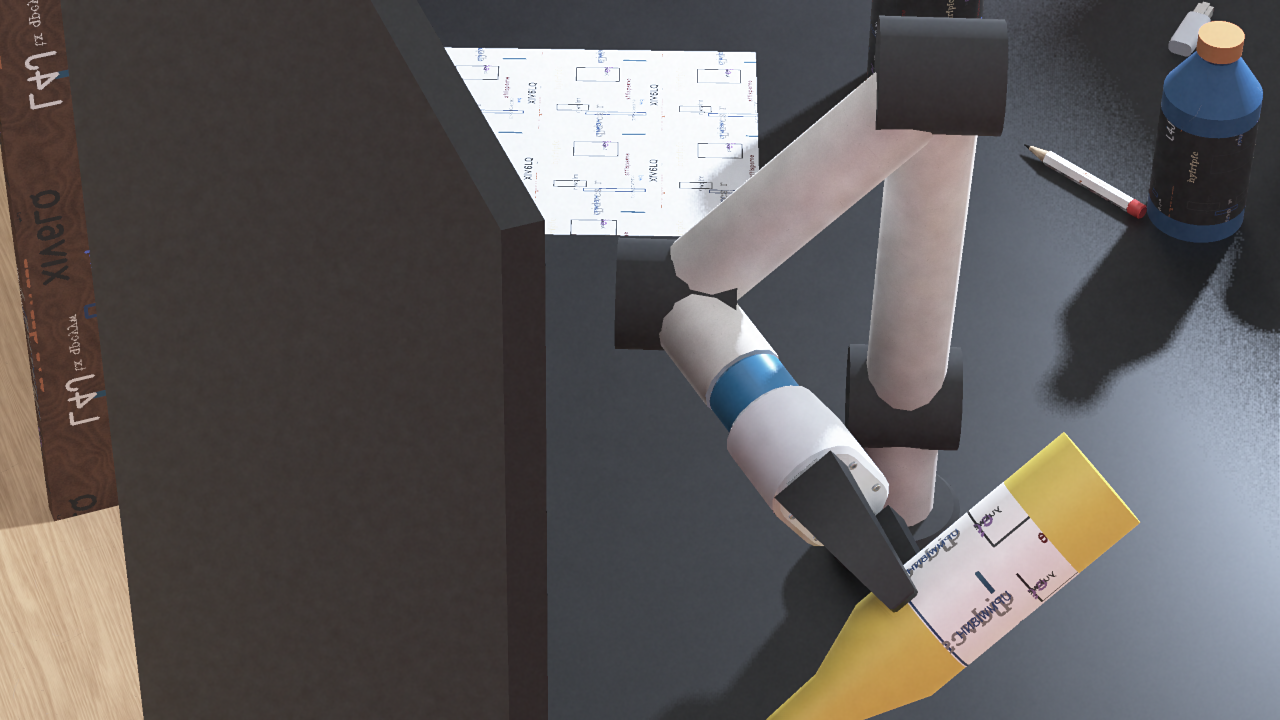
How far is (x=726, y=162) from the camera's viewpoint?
245.9 cm

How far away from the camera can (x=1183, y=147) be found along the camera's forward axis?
7.725 ft

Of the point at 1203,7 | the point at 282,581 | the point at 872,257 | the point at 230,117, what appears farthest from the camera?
the point at 1203,7

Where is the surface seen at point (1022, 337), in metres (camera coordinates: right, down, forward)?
(0.250, -0.015, 2.324)

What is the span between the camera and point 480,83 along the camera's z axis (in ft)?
8.28

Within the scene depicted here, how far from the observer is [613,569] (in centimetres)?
215.8

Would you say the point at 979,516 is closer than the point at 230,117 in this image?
Yes

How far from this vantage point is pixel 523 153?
8.083 ft

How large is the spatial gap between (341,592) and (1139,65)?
31.87 inches

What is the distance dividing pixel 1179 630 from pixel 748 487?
0.28 metres

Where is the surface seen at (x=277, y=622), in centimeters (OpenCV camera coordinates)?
(-23.2, 16.8, 227.3)

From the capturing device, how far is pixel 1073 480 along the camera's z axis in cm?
177.8

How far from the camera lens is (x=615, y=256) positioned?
7.813 ft

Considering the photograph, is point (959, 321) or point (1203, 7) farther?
point (1203, 7)

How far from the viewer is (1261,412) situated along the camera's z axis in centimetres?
227.2

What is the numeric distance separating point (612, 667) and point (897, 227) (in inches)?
13.29

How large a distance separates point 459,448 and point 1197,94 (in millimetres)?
820
